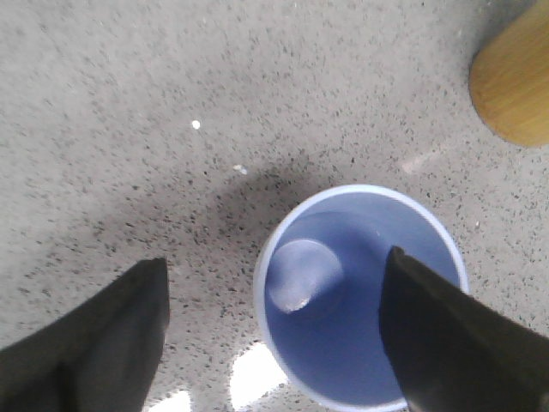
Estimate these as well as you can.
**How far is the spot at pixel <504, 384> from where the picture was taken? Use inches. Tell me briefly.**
2.6 inches from the camera.

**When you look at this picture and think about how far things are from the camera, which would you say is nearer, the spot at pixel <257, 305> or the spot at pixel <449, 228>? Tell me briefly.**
Going with the spot at pixel <257, 305>.

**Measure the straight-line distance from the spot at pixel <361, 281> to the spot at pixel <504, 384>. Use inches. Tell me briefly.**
The distance is about 6.3 inches.

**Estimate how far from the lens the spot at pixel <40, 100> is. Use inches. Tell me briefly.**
About 9.7 inches from the camera.

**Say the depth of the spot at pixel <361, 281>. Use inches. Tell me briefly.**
The camera is 8.8 inches from the spot at pixel <361, 281>.

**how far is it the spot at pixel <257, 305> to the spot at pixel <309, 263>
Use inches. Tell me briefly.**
Roughly 4.5 inches in a straight line.

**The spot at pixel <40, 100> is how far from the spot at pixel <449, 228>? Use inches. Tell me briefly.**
Around 10.2 inches, point to point.

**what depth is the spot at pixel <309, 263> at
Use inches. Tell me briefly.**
I'd say 9.9 inches.

